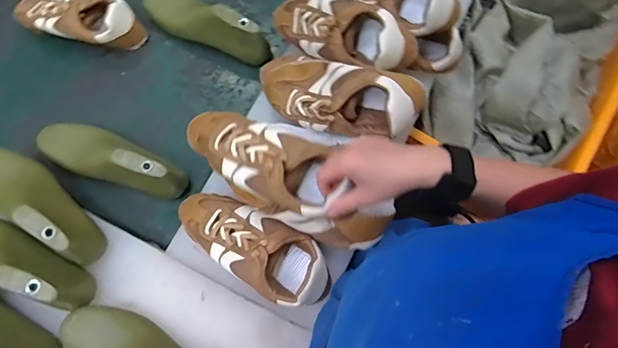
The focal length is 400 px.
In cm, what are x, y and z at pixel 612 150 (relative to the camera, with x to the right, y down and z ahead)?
(94.4, -7.4, 125.7)

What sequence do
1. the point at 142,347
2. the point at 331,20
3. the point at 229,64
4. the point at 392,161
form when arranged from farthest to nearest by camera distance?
the point at 229,64, the point at 331,20, the point at 142,347, the point at 392,161

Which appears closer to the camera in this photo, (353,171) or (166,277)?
(353,171)

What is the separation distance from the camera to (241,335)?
21.70 inches

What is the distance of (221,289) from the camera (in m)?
0.569

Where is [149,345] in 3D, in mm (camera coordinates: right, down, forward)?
(-201, 215, 510)

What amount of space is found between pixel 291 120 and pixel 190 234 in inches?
8.45

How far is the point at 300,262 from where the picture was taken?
0.569 metres

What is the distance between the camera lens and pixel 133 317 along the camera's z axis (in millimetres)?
536

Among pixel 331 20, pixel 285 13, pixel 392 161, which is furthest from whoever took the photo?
pixel 285 13

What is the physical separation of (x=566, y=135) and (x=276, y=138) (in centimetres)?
58.6

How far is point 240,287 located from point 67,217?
0.841 ft

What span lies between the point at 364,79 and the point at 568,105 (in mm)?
445

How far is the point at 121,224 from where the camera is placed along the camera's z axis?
25.06 inches

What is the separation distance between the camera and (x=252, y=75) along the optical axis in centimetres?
72.6

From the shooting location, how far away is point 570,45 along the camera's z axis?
72.1 cm

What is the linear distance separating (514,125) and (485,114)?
5.5 cm

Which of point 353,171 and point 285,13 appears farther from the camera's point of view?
point 285,13

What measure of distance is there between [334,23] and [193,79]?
0.956 ft

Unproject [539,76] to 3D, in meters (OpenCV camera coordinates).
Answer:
(0.406, -0.172, 0.713)

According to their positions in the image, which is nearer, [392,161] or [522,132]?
[392,161]

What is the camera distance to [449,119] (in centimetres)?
76.4

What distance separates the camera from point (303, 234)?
0.537 meters
